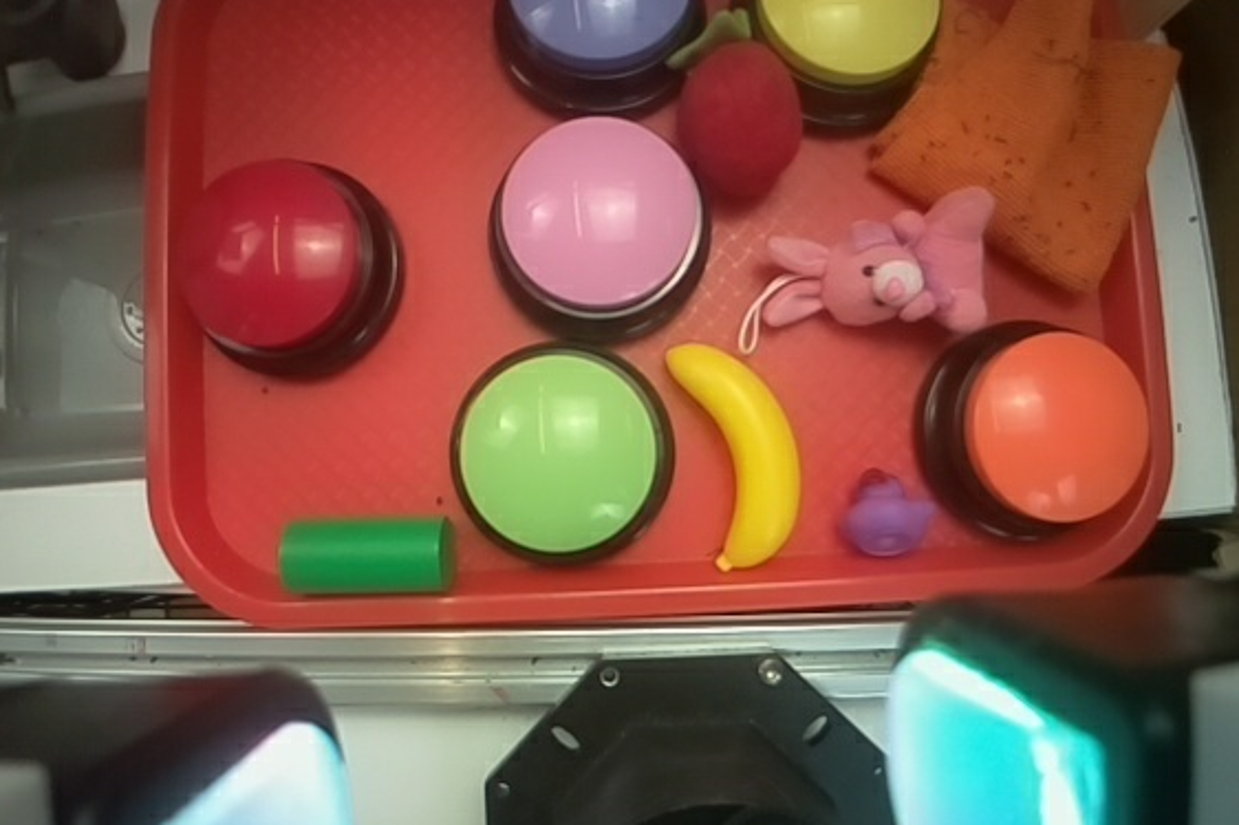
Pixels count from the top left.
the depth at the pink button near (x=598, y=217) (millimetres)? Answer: Roughly 268 millimetres
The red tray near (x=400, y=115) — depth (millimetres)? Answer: Roughly 302 millimetres
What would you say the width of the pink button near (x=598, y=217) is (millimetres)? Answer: Roughly 80 millimetres
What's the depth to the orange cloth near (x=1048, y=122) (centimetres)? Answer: Roughly 27.5 centimetres
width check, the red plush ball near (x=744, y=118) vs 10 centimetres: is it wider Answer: No
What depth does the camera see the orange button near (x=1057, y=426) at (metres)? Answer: Roughly 0.264 metres
